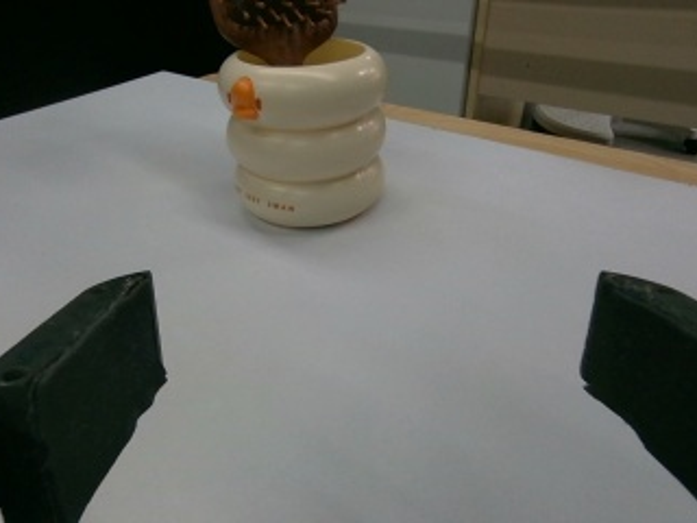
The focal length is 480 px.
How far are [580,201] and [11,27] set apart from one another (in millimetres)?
838

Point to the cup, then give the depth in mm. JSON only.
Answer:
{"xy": [308, 131], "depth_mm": 267}

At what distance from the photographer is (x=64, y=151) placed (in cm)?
41.6

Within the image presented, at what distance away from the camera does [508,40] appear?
1.344 meters

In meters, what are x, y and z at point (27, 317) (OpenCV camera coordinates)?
(-0.168, 0.029, 0.239)

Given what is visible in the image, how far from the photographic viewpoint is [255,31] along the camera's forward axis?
0.897 ft

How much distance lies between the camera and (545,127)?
188.0cm

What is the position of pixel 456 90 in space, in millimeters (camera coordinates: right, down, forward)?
(328, -523, 1458)

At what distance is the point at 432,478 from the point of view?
17.2cm

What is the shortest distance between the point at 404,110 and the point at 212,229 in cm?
31.1

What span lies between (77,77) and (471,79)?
1.081 m

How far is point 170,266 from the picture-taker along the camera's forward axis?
27.5 centimetres

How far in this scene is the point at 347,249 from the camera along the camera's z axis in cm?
28.7

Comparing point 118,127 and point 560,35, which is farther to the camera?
point 560,35

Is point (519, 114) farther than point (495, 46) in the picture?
Yes

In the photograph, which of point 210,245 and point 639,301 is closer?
point 639,301

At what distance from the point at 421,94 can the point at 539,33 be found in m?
0.378

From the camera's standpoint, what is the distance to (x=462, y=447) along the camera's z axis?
18.1 centimetres
